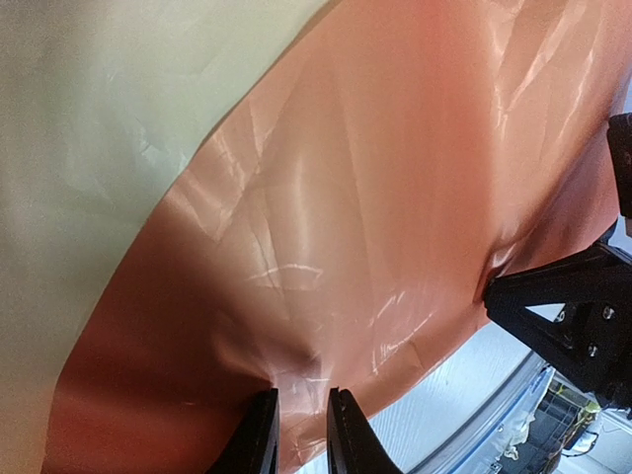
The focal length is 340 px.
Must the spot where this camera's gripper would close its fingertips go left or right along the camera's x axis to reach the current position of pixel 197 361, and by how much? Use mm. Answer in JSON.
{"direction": "left", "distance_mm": 27}

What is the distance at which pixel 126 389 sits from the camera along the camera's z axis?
0.066 m

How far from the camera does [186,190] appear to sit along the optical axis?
6.1 cm

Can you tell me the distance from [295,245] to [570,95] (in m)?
0.183

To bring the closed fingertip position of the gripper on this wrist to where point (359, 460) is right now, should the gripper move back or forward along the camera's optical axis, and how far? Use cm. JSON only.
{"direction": "back", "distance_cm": 3.6}

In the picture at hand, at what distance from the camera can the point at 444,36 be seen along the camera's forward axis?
0.263ft

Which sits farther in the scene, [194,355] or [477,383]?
[477,383]

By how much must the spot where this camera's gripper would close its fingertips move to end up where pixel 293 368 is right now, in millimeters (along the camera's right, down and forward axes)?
(-4, -11, 1)

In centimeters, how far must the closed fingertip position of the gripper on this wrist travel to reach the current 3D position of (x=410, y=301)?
5.1

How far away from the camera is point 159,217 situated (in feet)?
0.197

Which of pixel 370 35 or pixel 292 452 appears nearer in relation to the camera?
pixel 370 35

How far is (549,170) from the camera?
15.0cm

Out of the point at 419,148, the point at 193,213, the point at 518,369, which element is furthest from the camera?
the point at 518,369

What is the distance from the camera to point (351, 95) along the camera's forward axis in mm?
73

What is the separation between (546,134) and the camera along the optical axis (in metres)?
0.135

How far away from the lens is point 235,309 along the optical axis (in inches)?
3.00

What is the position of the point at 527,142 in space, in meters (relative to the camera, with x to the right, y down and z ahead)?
(0.100, -0.040, 0.127)

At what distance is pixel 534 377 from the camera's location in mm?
370

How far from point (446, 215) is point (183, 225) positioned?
87 millimetres

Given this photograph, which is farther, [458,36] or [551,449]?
[551,449]

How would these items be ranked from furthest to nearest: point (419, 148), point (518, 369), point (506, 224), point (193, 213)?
point (518, 369) > point (506, 224) > point (419, 148) > point (193, 213)

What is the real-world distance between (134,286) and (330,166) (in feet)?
0.165

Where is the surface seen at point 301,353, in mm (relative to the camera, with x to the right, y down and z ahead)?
(-2, 36, 94)

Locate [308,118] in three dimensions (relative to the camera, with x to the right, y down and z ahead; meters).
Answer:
(0.000, -0.024, 0.070)

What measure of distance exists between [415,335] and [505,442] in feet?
2.559

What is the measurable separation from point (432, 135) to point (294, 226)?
1.97 inches
